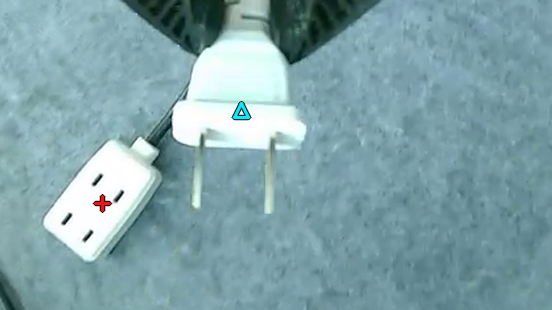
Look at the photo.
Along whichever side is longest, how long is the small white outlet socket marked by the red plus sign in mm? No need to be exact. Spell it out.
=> fifty-six millimetres
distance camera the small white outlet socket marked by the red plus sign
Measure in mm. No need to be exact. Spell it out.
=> two hundred fifty-four millimetres
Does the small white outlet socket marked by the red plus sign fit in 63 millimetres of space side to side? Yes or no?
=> yes
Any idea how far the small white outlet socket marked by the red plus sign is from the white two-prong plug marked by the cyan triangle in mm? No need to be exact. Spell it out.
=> one hundred forty-five millimetres
